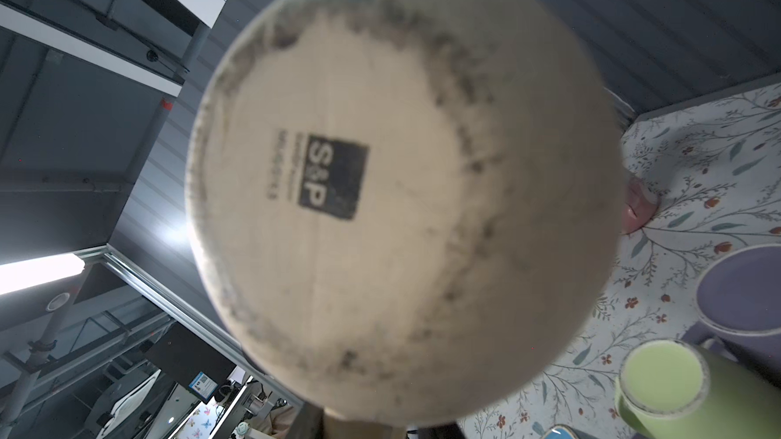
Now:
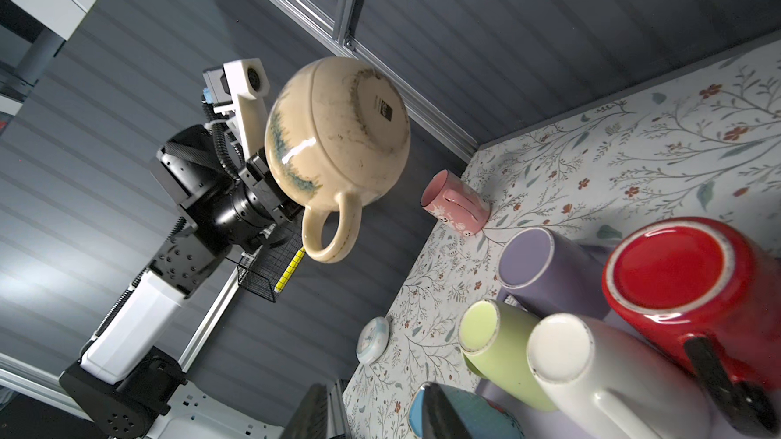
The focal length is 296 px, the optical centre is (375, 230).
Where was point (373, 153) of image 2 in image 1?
moved
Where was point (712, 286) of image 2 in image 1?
out of view
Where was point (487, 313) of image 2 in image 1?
[683, 364]
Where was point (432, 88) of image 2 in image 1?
[578, 41]
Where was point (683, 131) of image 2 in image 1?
out of view
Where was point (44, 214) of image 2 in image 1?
hidden
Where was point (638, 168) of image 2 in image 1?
out of view
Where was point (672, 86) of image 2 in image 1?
out of view
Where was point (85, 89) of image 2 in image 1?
hidden
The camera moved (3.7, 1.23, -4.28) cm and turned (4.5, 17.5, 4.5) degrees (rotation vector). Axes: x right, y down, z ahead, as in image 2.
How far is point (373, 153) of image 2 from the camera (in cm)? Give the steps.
Same point in image 1: it moved, so can't triangulate
Depth by eye ≈ 20.1 cm
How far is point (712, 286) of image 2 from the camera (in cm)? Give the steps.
Same point in image 1: out of view, so can't triangulate
Depth by eye ≈ 17.5 cm
